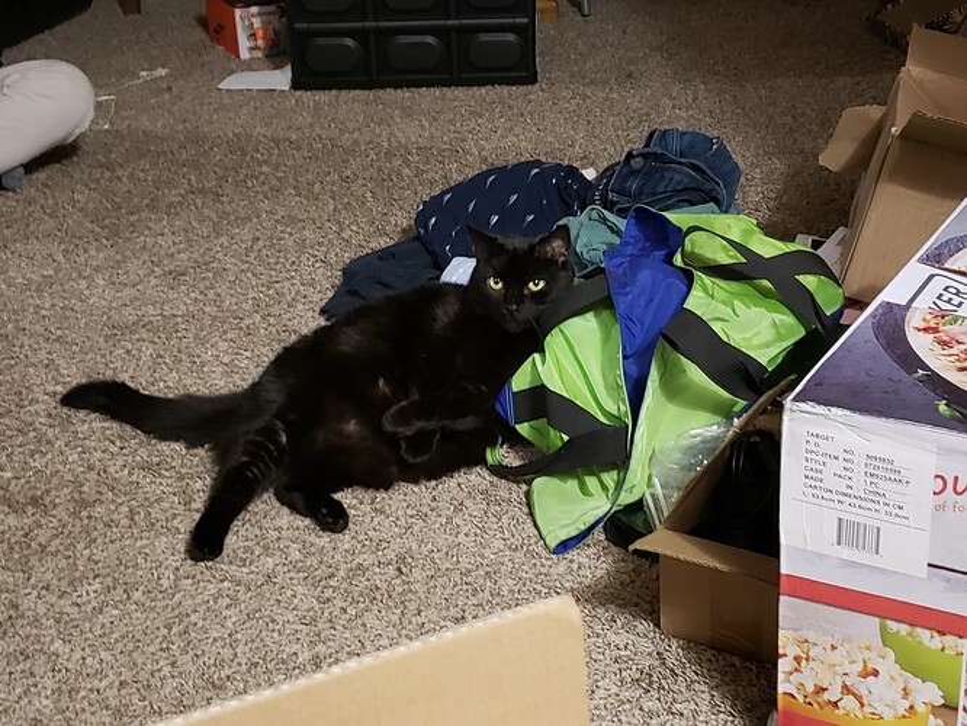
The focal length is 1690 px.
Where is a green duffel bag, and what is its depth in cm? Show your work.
Location: (654, 359)
Endpoints: (529, 490), (776, 240)
Size in pixels = √((776 - 529)² + (490 - 240)²) = 351 px
Actual size ≈ 43.3 cm
Distance from the camera = focal length × actual size / size in pixels = 1690 × 43.3 / 351 = 208.5 cm
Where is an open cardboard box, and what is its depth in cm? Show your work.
Location: (717, 569)
Endpoints: (715, 645), (767, 392)
Size in pixels = √((767 - 715)² + (645 - 392)²) = 258 px
Actual size ≈ 28.7 cm
Distance from the camera = focal length × actual size / size in pixels = 1690 × 28.7 / 258 = 188.0 cm
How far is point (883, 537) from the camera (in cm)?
161.8
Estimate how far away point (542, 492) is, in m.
2.13
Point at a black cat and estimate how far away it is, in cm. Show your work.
Location: (362, 394)
Endpoints: (70, 407), (571, 280)
Size in pixels = √((571 - 70)² + (407 - 280)²) = 517 px
Actual size ≈ 67.1 cm
Distance from the camera = focal length × actual size / size in pixels = 1690 × 67.1 / 517 = 219.3 cm
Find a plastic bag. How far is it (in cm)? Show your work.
Location: (680, 466)
Endpoints: (645, 511), (722, 418)
Size in pixels = √((722 - 645)² + (511 - 418)²) = 121 px
Actual size ≈ 14.4 cm
Distance from the camera = focal length × actual size / size in pixels = 1690 × 14.4 / 121 = 201.1 cm
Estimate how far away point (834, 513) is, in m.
1.63
